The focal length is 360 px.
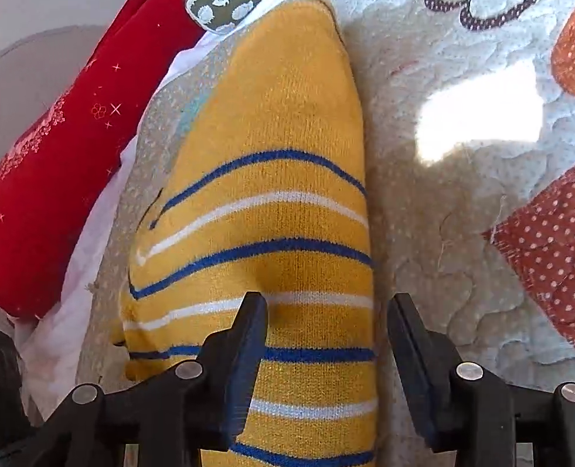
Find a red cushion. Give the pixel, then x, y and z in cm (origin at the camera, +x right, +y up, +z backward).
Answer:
[97, 132], at (-39.6, 19.8, -64.4)

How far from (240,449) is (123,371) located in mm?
262

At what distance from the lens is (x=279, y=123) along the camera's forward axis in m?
0.171

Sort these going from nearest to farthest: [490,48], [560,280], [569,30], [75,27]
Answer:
1. [560,280]
2. [569,30]
3. [490,48]
4. [75,27]

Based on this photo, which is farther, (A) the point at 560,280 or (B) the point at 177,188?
(B) the point at 177,188

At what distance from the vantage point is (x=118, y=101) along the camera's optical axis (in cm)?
64.6

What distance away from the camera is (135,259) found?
9.09 inches

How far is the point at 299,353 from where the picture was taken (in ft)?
0.413

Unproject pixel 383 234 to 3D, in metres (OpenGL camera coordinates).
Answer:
(0.049, -0.001, -0.180)

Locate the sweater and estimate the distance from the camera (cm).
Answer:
(284, 184), 15.6 cm

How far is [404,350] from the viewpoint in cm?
9.0

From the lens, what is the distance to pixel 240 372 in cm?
8.4

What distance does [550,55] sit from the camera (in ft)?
0.449

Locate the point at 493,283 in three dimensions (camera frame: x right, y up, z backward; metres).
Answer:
(0.083, -0.022, -0.129)

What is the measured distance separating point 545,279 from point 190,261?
165mm

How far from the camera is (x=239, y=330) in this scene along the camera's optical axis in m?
0.096

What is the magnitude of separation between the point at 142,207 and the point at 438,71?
404 millimetres

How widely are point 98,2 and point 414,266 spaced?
214.6 cm

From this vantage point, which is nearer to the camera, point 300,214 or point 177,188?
point 300,214
